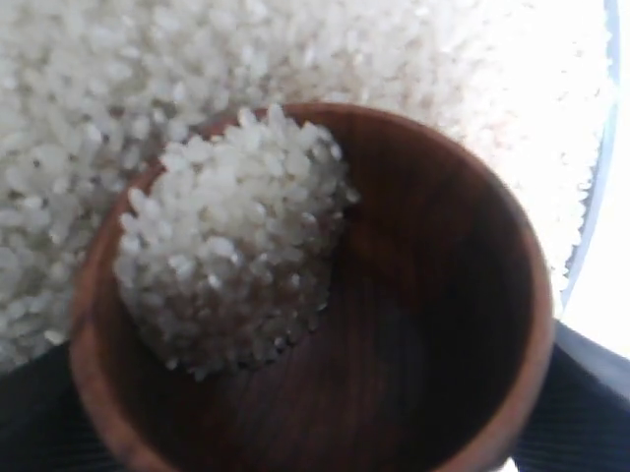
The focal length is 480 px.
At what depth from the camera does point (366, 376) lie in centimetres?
11.5

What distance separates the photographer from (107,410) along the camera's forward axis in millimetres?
67

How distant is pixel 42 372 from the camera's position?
0.260 feet

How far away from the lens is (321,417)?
0.111 m

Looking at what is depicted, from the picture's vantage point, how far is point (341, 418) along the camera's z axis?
11.1 centimetres

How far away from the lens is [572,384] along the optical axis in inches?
3.07

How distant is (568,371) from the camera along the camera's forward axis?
0.258 feet

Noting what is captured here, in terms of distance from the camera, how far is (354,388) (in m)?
0.114
